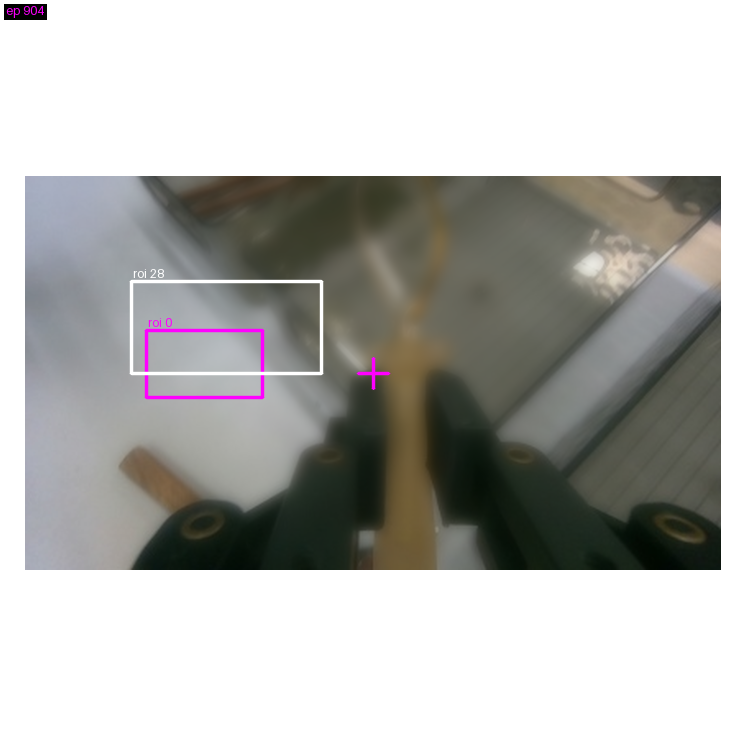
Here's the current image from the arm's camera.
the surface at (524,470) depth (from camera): 65mm.
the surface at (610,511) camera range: 195mm.
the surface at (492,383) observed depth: 232mm.
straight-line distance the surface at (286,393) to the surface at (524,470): 189mm.
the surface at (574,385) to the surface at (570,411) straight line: 19mm.
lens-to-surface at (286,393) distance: 235mm.
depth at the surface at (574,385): 231mm.
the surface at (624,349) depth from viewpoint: 241mm.
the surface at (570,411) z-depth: 223mm.
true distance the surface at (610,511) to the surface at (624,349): 112mm.
